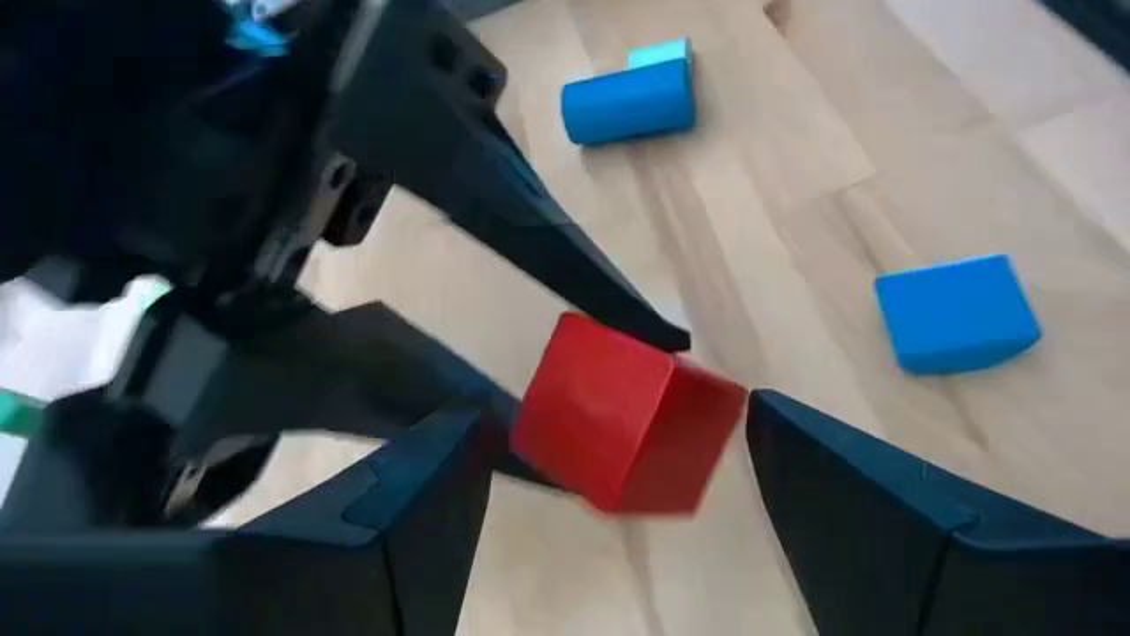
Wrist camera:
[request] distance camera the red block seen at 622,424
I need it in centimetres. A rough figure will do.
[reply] 9 centimetres
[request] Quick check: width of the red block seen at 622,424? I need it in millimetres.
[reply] 37 millimetres
